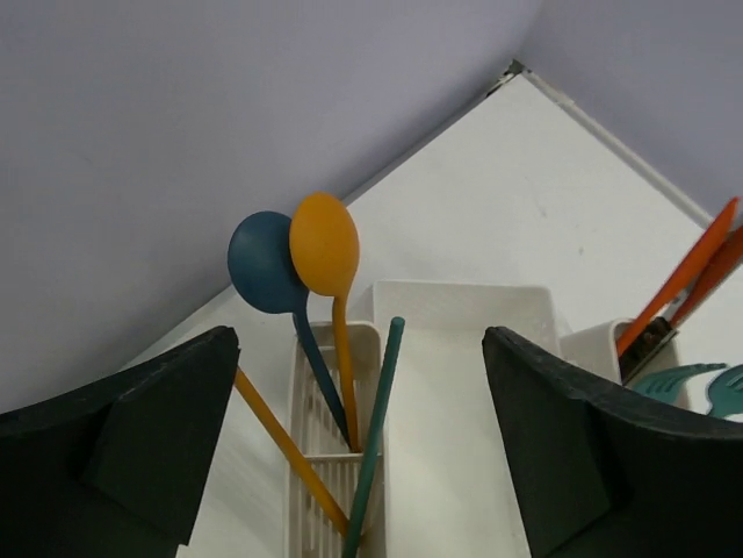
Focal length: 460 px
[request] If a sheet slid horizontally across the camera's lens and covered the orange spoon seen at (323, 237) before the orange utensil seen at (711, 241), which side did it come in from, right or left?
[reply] Left.
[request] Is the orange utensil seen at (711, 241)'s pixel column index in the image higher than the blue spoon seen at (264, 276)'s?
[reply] Yes.
